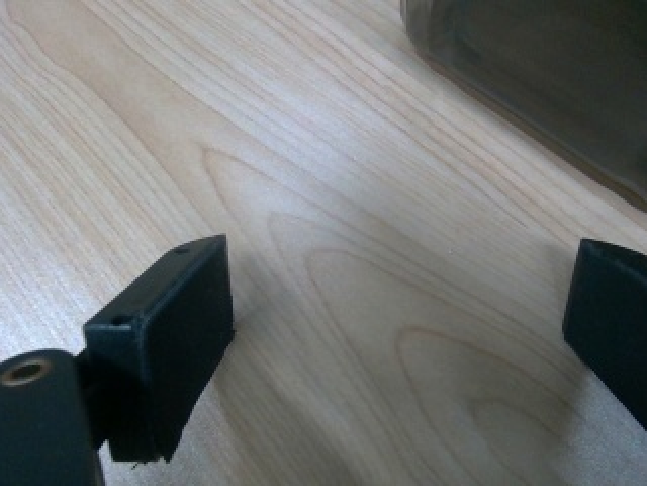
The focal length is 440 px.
(1) The spot at pixel <314, 343> is how far from the spot at pixel <302, 217> in centimeters? Use a full sentence.
Solution: Between the spot at pixel <302, 217> and the spot at pixel <314, 343>, the distance is 3.4 centimetres.
(2) What is the depth value of the spot at pixel <302, 217> in centimeters? Use a full sentence.
Solution: From where the picture was taken, the spot at pixel <302, 217> is about 11.7 centimetres away.
(3) Is the spot at pixel <31, 223> less than 20 centimetres from the camera?
Solution: Yes.
